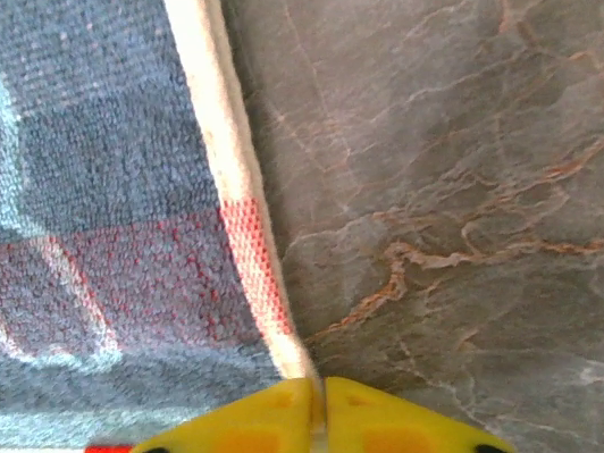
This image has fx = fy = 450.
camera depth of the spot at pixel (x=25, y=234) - 10.7 cm.
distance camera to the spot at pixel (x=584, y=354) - 7.5 cm.
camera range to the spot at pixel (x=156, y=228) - 9.5 cm.
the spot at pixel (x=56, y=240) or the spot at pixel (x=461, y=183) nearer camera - The spot at pixel (x=461, y=183).
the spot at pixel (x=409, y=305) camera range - 8.4 cm.
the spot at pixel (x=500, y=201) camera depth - 7.3 cm.
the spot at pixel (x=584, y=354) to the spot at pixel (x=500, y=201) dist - 3.1 cm.
